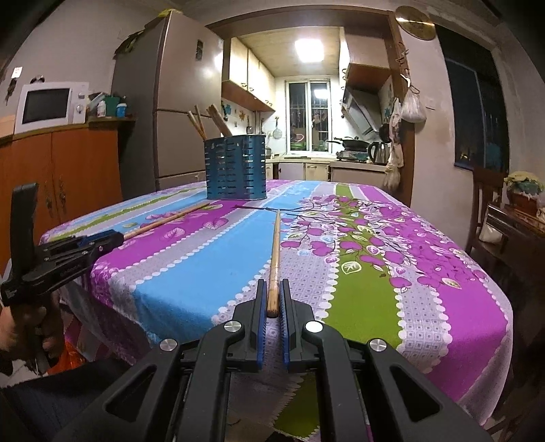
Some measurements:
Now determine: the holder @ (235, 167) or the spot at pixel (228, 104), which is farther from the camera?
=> the spot at pixel (228, 104)
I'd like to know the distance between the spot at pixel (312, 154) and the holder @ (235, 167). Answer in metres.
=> 3.187 m
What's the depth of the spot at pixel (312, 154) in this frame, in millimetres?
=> 3295 mm
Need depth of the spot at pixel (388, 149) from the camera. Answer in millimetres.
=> 1427 mm
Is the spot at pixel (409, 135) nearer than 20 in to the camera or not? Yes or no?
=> no
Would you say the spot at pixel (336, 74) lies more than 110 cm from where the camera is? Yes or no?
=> yes
